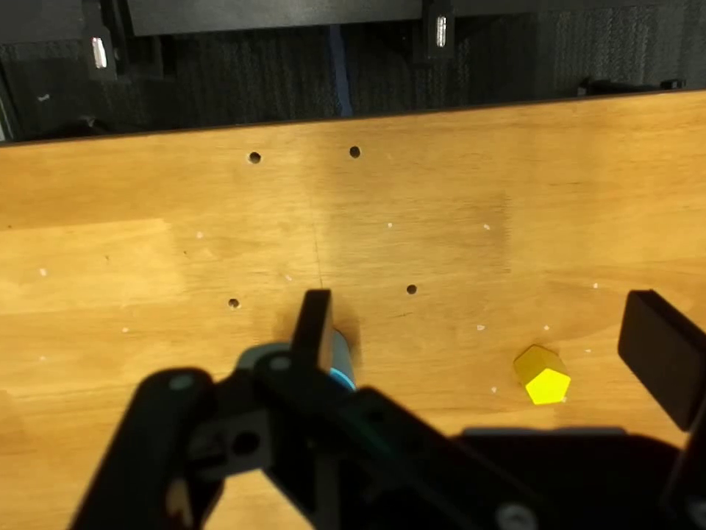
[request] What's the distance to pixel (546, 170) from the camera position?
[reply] 451 mm
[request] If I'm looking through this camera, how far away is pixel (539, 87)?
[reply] 1242 mm
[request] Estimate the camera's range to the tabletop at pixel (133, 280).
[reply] 493 mm
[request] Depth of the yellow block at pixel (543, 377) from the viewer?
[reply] 491 mm
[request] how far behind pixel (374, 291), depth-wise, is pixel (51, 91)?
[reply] 773 mm
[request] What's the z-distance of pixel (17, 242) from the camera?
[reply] 483 mm
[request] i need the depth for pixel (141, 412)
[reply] 99 mm
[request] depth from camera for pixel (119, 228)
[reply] 476 mm
